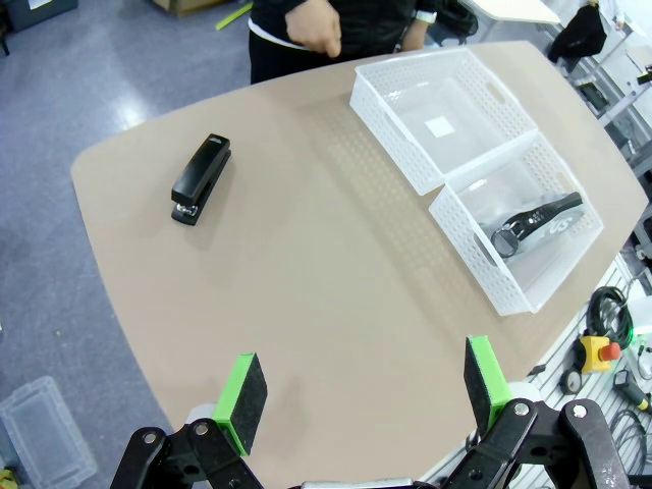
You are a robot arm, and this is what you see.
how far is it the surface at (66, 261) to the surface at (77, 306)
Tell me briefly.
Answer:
Straight line: 0.195m.
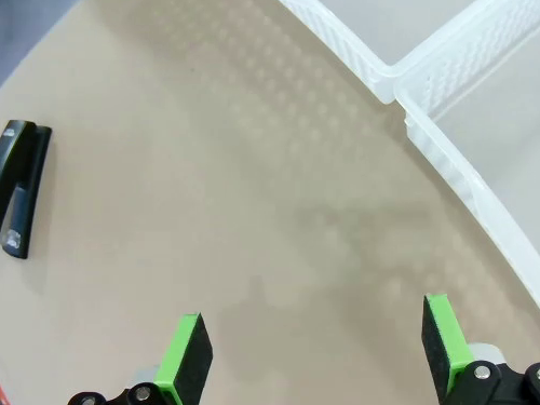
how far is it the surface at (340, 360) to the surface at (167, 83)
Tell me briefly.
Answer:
Straight line: 0.234m.
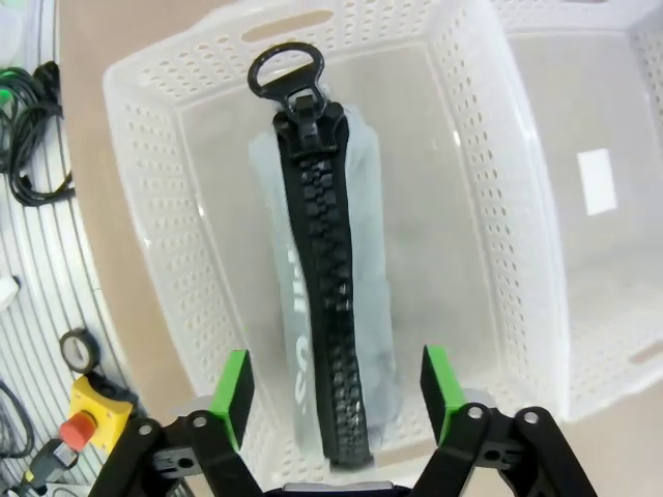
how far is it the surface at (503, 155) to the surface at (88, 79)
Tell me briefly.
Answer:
Straight line: 0.312m.
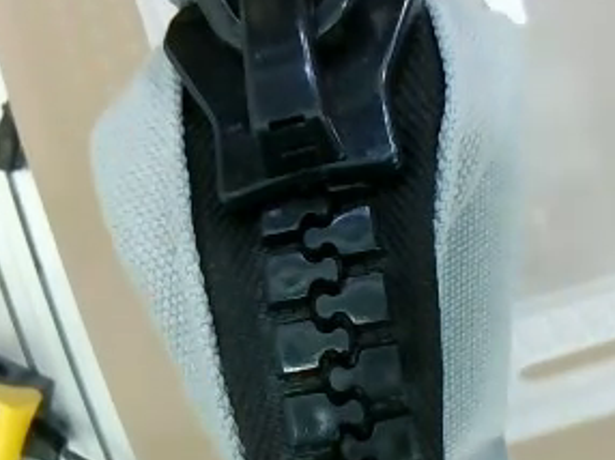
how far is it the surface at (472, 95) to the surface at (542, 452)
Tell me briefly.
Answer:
Straight line: 0.266m.
